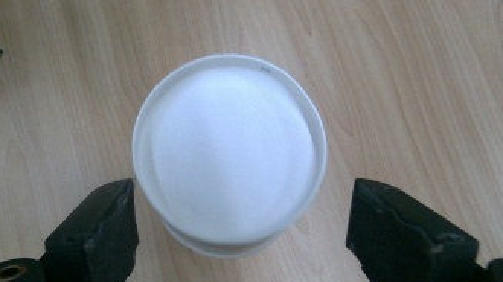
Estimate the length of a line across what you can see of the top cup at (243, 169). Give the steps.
True span ≈ 6.2 cm
Opposite edges: (174, 70), (284, 229)
Span in pixels = √((284 − 174)² + (229 − 70)²) = 193 px
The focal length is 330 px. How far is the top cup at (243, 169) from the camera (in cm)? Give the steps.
Distance = focal length × true span / span in pixels = 330 × 6.2 / 193 = 10.6 cm
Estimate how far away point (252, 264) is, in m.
0.267
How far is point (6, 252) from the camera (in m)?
0.276
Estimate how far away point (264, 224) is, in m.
0.104
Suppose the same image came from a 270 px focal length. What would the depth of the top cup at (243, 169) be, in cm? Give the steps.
Distance = focal length × true span / span in pixels = 270 × 6.2 / 193 = 8.7 cm
